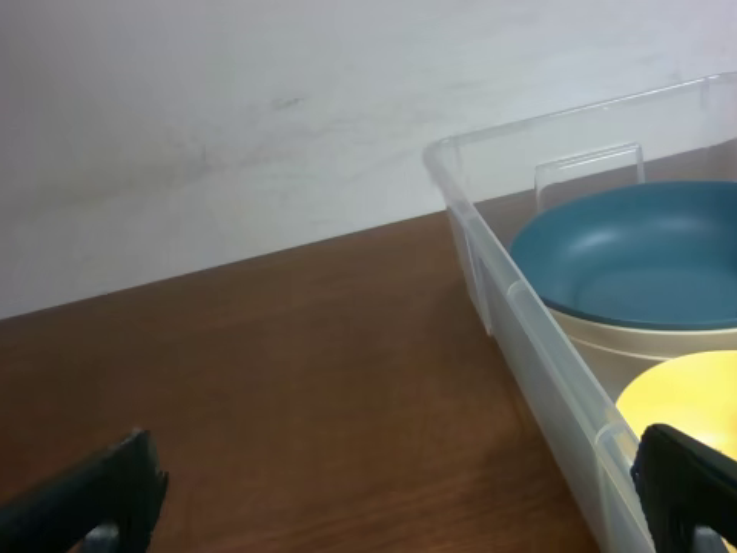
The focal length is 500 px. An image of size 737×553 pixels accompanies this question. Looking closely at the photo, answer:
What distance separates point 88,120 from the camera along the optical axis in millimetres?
561

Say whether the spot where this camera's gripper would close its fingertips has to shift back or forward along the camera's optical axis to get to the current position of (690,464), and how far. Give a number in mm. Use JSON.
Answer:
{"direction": "back", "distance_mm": 20}

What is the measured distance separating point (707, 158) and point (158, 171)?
1.857ft

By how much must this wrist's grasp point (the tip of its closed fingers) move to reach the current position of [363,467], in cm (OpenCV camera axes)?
(-0.9, 8.6, 21.9)

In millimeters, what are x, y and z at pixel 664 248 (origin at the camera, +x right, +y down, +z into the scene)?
(234, -23, 378)

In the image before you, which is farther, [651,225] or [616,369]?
[651,225]

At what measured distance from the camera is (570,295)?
0.363 m

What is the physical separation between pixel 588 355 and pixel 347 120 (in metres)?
0.401

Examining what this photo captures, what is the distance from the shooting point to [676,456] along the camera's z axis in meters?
0.079

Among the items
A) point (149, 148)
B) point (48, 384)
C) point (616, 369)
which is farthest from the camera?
point (149, 148)

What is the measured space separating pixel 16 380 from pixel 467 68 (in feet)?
1.884

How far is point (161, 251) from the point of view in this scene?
635 millimetres

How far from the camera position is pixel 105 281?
650 millimetres

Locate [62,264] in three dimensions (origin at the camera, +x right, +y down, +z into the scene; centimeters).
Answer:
(-37.5, -1.4, 63.7)

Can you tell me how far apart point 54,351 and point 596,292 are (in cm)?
54.5

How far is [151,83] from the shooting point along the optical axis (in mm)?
547

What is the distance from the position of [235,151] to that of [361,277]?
0.211m

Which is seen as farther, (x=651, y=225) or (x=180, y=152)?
(x=180, y=152)

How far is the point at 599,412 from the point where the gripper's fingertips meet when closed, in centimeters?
7.3

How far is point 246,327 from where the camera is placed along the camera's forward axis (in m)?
0.499

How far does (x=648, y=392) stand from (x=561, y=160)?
242mm

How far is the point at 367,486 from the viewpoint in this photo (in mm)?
302

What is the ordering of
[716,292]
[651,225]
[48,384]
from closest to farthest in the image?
[716,292]
[651,225]
[48,384]

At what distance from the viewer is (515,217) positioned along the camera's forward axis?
428 millimetres

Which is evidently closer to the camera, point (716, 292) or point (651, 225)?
point (716, 292)

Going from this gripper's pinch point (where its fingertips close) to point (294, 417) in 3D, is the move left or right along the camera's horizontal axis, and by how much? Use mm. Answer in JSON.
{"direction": "left", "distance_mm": 60}

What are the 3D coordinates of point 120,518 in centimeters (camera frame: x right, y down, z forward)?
(-4.1, 4.0, 8.5)
